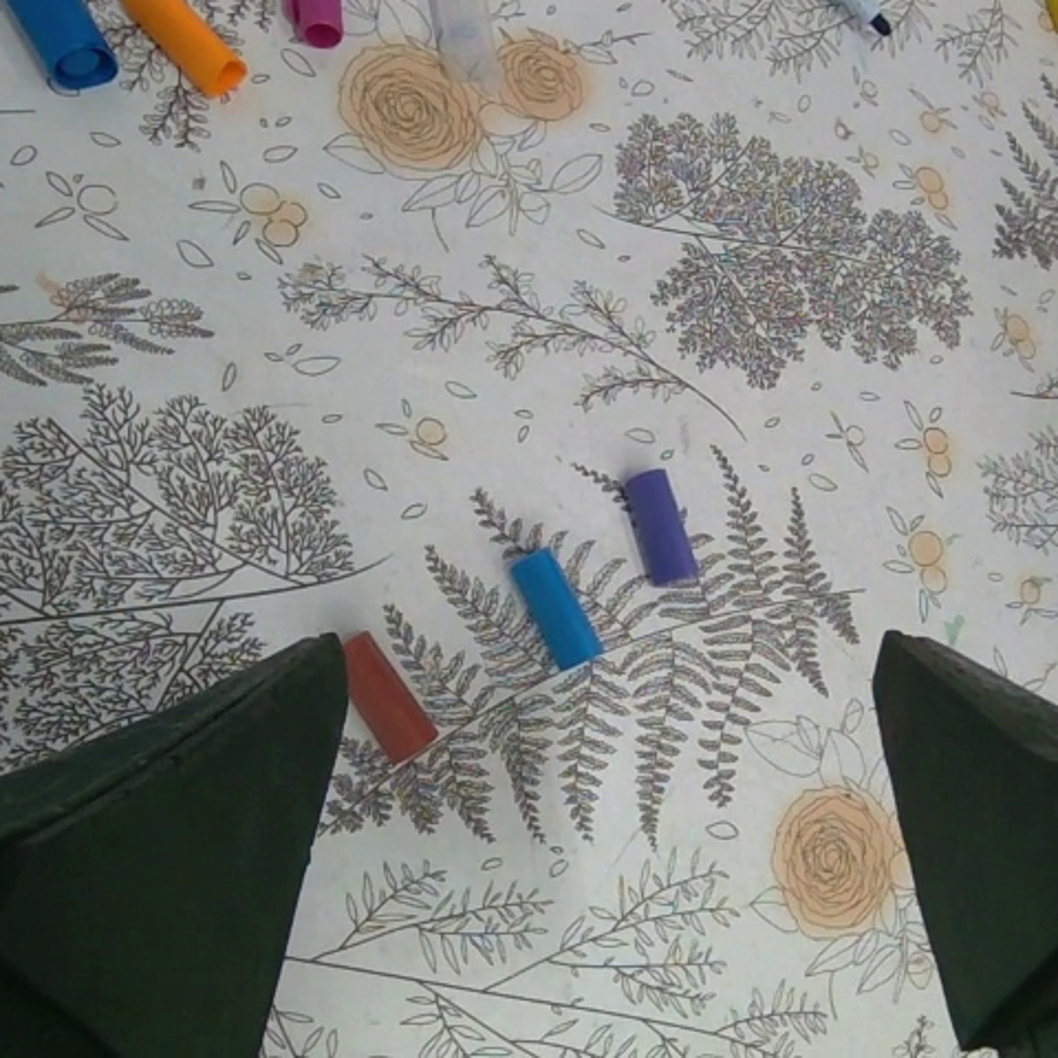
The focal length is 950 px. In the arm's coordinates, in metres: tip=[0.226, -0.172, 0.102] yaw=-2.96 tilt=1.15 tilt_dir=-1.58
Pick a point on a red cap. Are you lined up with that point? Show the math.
Red cap: at (393, 702)
Going straight down, the gripper lands at: (466, 700)
Gap right in the picture ≈ -0.018 m
Gap up in the picture ≈ -0.001 m
Picture right, in the arm's axes = (cos(yaw), sin(yaw)) = (cos(-2.96), sin(-2.96)) = (-0.984, -0.181)
Picture up, in the arm's axes = (-sin(yaw), cos(yaw)) = (0.181, -0.984)
Move = gap right × picture right + gap up × picture up = -0.018 × (-0.984, -0.181) + (-0.001) × (0.181, -0.984) = (0.018, 0.004) m
New position = tip + move = (0.226, -0.172) + (0.018, 0.004) = (0.244, -0.168) m
Distance to move = √(0.018² + 0.004²) = 0.018 m
Lined up (within 0.02 m)? 0.018 < 0.02, so yes
